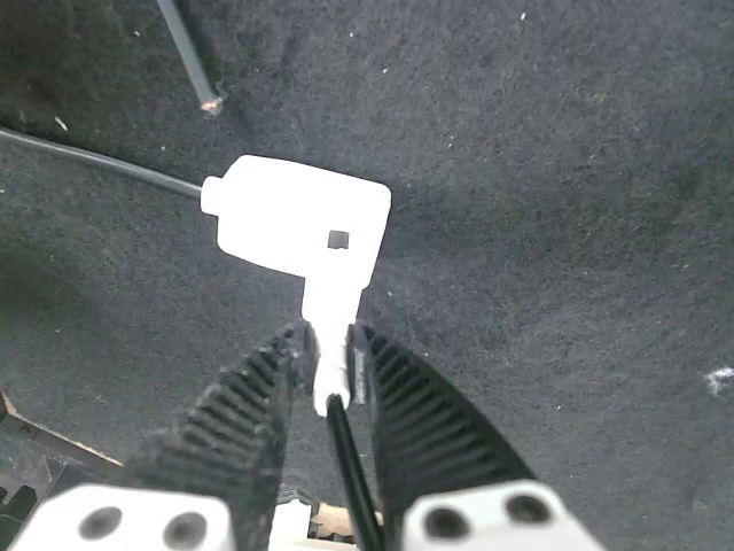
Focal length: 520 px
depth at the white outlet socket at pixel column 301, row 219: 15 centimeters
the white two-prong plug at pixel column 330, row 300 range from camera: 15 centimeters
pixel column 606, row 361 depth value: 20 centimeters
